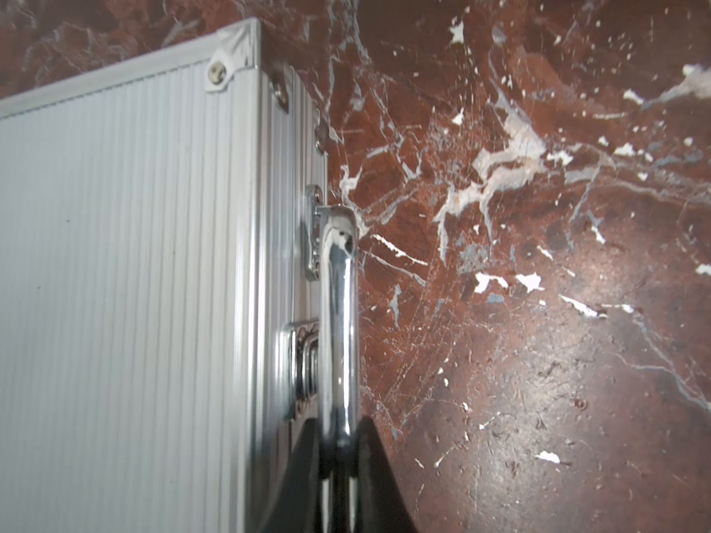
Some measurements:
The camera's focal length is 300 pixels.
Operator: Now find how far the surface at (619, 486) is from the surface at (215, 432). Use inches.
Robot: Straight line: 7.6 in.
Operator: Is the distance from the camera to the surface at (427, 272) smaller than the distance from the camera to the surface at (59, 409)? Yes or no?
Robot: no
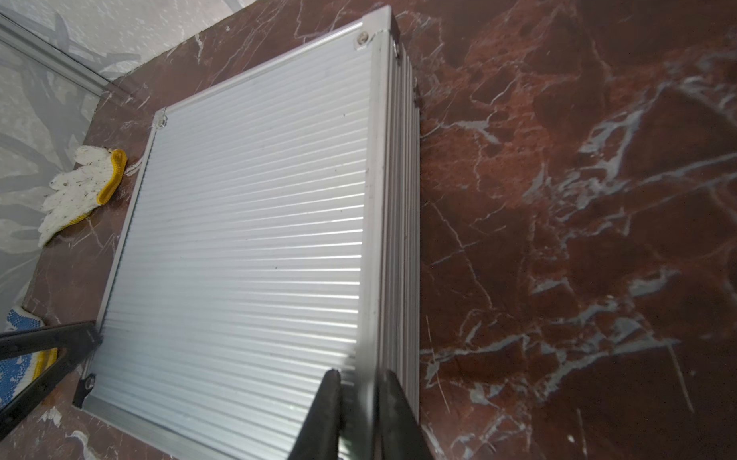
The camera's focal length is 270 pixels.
Operator: Now find how far the case at (249, 244) is from the surface at (104, 140). Use inches.
Robot: Straight line: 19.2 in.
Operator: Is the distance from the camera to the surface at (360, 298) smaller than the distance from the camera to the case at (249, 244)? Yes or no?
Robot: yes
